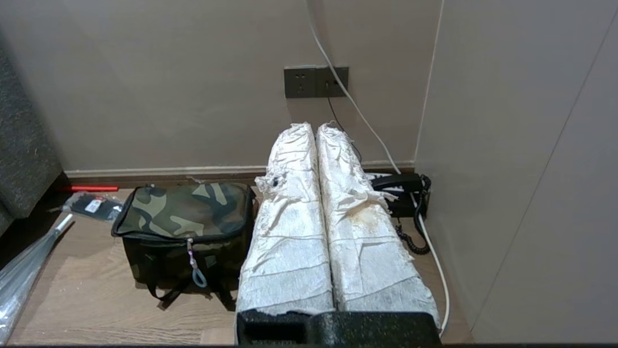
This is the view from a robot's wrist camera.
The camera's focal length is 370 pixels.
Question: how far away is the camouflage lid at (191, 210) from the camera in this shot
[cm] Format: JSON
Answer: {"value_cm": 89.9}

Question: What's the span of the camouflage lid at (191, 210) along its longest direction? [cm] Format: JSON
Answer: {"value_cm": 30.5}

